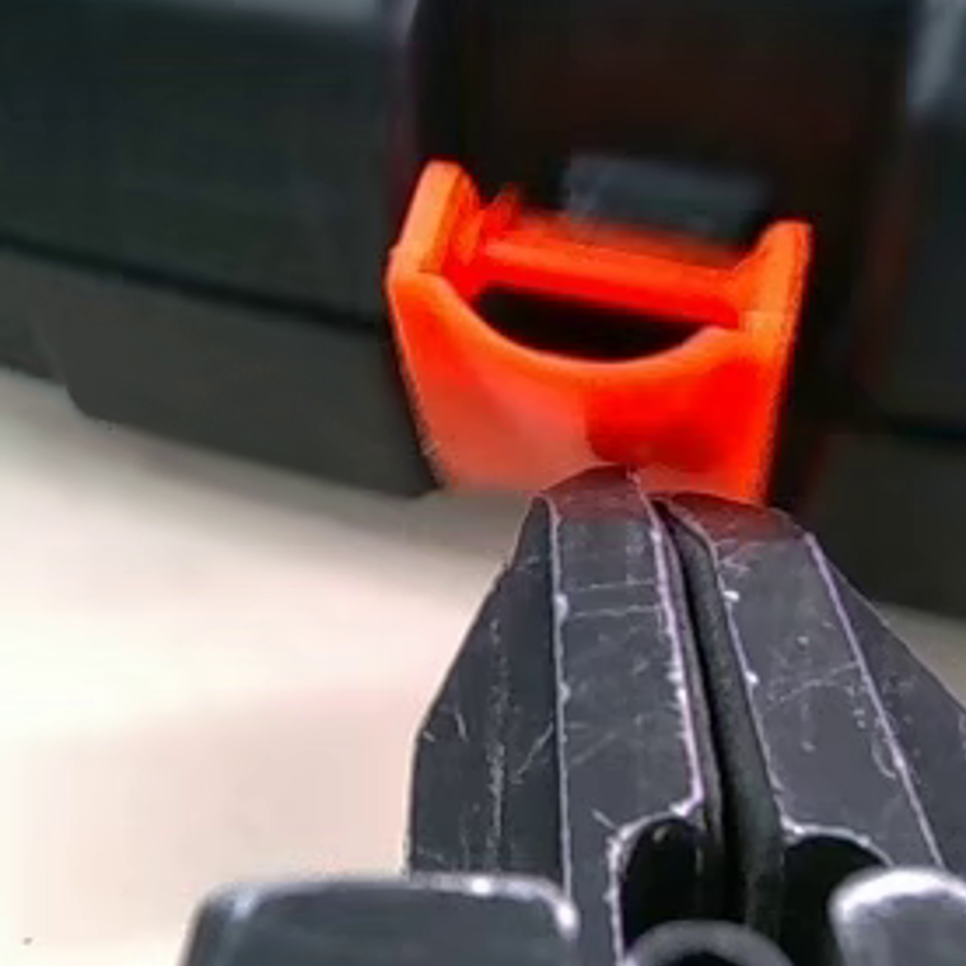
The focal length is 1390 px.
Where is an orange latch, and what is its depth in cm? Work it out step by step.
Location: (519, 418)
Edge pixels: (395, 315), (785, 381)
Apparent size = sqrt((785 - 395)^2 + (381 - 315)^2) = 396 px
Real size ≈ 2.9 cm
Depth = focal length * real size / apparent size = 1390 * 2.9 / 396 = 10.2 cm
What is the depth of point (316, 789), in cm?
12.2
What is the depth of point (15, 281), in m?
0.131
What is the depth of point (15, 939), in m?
0.112
